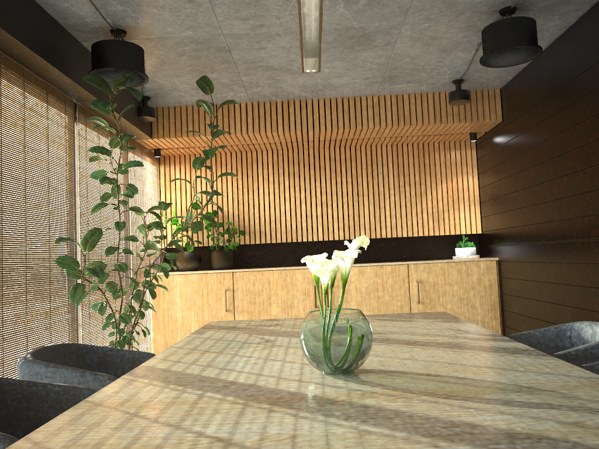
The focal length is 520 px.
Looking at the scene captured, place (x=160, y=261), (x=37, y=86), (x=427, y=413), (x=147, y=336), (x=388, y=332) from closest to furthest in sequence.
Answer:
(x=427, y=413), (x=388, y=332), (x=37, y=86), (x=147, y=336), (x=160, y=261)

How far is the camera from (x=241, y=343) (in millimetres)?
2897

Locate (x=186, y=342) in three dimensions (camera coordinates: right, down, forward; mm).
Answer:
(-657, 688, 3011)

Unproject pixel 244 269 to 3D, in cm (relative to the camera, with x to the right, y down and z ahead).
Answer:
(-78, 63, 728)

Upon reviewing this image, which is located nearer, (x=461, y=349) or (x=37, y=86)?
(x=461, y=349)

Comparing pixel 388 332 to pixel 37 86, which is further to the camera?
pixel 37 86

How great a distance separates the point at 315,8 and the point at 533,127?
12.4ft

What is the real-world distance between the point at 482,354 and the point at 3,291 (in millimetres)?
3409

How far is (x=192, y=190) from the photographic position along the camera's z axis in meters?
8.00

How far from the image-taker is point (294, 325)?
11.7ft

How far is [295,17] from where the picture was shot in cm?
455

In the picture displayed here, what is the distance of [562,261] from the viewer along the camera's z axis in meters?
5.35

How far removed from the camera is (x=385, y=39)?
16.7 feet

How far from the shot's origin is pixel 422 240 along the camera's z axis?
8053mm

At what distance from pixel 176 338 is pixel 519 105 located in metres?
5.41

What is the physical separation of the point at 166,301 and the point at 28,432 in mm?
5005

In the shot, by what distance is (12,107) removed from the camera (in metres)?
4.12

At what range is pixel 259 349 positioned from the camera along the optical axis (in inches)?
105

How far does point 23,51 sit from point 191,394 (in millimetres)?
3375

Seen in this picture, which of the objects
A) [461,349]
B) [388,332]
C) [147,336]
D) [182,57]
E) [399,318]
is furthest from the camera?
[147,336]

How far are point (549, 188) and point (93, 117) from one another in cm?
485

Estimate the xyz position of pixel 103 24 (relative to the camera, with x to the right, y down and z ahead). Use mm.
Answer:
(-1709, -1739, 4517)

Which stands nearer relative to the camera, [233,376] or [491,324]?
[233,376]
